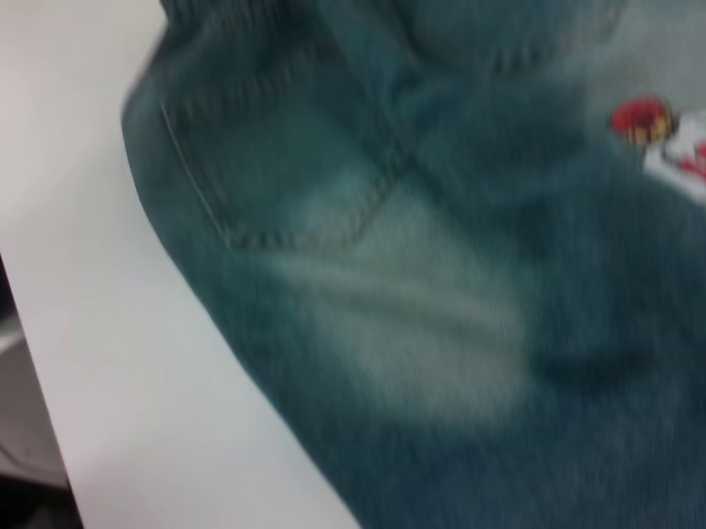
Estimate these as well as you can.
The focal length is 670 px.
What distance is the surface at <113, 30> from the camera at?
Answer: Close to 493 mm.
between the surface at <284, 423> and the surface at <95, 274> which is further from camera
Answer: I'd go with the surface at <95, 274>.
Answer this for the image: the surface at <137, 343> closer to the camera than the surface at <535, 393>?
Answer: No
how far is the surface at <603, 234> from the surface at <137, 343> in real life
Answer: Approximately 236 mm.
